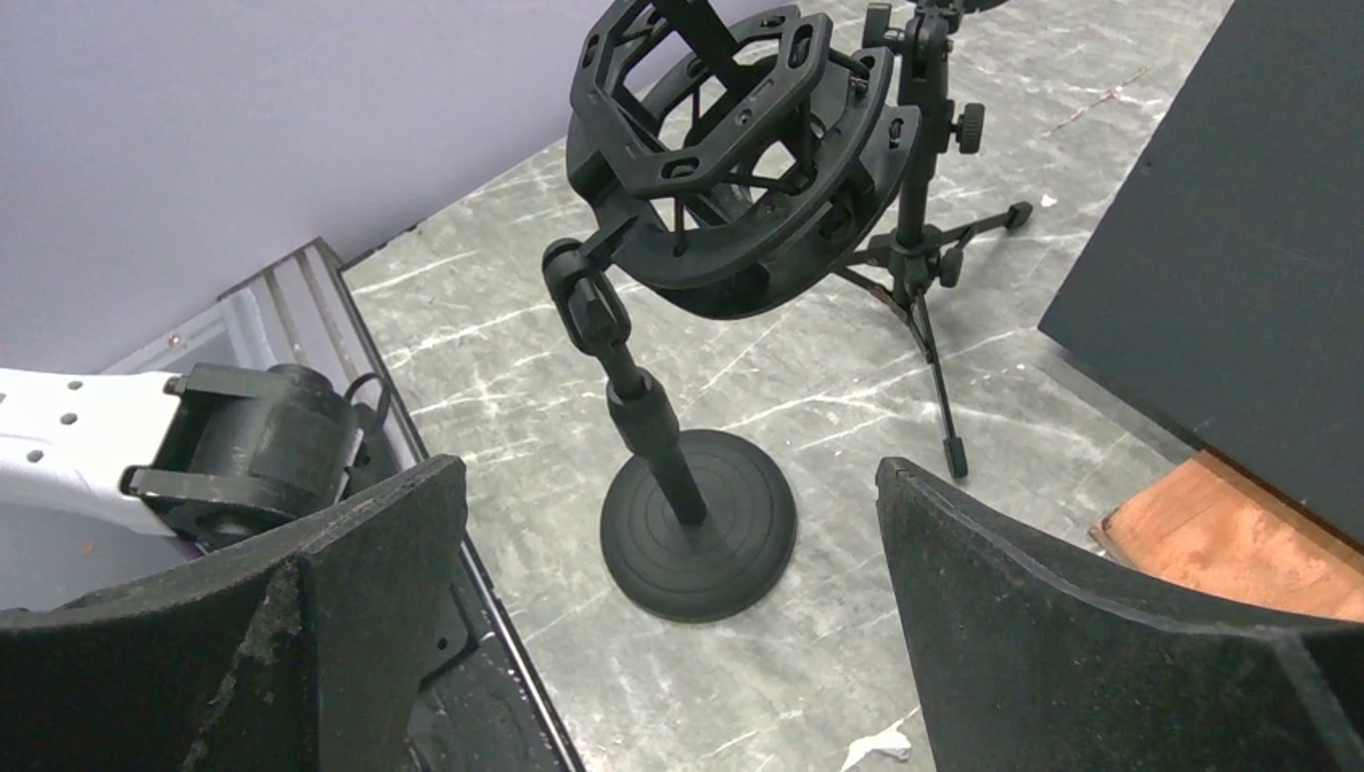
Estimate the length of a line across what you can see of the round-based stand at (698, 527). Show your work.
Physical span: about 10.8 cm
Endpoints: (611, 573), (785, 483)
Span in pixels = sqrt((785 - 611)^2 + (573 - 483)^2) = 196 px
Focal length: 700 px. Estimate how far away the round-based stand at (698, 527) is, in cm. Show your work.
Distance = focal length * physical span / span in pixels = 700 * 10.8 / 196 = 38.6 cm
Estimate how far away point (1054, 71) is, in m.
0.53
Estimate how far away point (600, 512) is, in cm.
41.2
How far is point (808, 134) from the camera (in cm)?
16.3
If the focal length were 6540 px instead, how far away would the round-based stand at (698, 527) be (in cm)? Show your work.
Distance = focal length * physical span / span in pixels = 6540 * 10.8 / 196 = 360.4 cm
